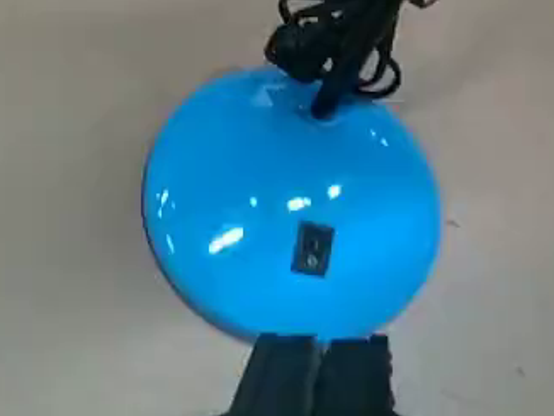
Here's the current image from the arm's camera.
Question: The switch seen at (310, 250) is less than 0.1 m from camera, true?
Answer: Nope

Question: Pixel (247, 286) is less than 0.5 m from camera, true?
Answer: Yep

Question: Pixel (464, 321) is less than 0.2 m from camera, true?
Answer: Nope

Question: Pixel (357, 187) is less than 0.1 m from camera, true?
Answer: Nope

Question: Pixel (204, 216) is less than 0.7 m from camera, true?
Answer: Yep

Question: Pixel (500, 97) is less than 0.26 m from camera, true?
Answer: Nope

